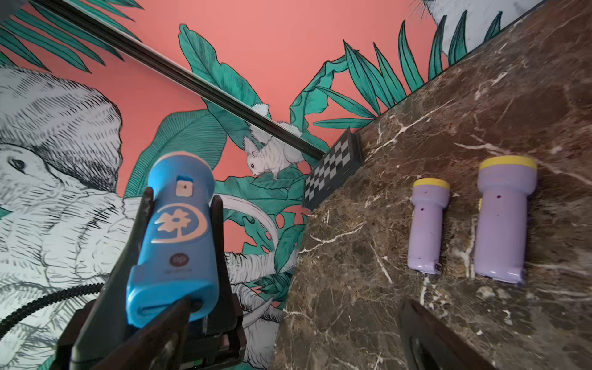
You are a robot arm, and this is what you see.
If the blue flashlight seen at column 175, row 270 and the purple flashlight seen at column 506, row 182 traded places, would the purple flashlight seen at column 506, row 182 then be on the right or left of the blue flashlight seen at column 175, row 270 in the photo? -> left
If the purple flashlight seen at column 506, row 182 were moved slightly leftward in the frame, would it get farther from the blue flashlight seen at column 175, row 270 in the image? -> no
